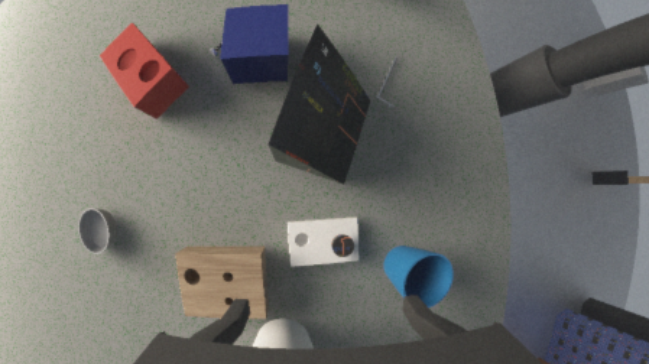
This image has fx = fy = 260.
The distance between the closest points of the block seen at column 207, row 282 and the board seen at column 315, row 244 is 0.02 m.
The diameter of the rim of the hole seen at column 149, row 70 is 0.02 m.
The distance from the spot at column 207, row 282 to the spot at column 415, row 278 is 0.19 m.
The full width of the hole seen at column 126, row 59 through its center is 0.02 m.
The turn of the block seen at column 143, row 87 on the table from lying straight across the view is 47 degrees.
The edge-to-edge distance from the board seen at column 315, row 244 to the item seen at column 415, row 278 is 0.03 m.
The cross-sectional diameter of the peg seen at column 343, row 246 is 0.02 m.
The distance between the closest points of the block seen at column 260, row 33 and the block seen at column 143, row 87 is 0.04 m.
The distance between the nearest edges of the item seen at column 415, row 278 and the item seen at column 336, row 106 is 0.08 m.
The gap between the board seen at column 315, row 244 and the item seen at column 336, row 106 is 0.03 m.
